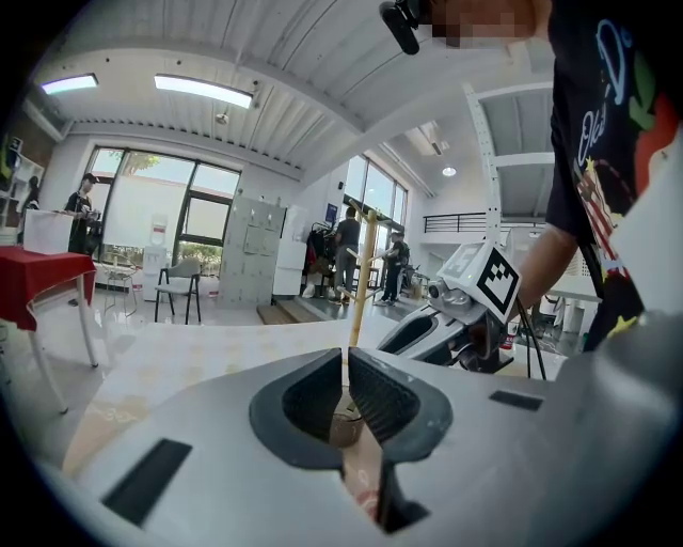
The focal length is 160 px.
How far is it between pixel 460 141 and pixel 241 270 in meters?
6.910

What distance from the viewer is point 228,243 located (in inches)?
87.23

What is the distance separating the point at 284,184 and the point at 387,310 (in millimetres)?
3308

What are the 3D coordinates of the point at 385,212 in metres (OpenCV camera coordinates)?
(1.502, -2.117, 5.650)

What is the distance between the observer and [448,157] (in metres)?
4.611

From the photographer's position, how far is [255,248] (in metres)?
2.504

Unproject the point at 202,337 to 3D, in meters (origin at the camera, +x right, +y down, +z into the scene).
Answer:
(-0.305, 0.145, 0.264)

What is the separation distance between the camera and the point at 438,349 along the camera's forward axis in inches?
5.48

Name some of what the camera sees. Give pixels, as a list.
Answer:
- cup [344,427]

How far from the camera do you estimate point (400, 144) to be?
14.927 feet

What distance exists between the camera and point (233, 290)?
2.325 metres

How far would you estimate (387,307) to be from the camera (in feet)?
10.547

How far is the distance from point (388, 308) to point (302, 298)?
1.678 meters

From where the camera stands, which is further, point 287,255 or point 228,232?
point 287,255

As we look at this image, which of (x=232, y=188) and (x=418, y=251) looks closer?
(x=232, y=188)

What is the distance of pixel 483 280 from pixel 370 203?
5.509m

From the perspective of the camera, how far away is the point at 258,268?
257.3cm
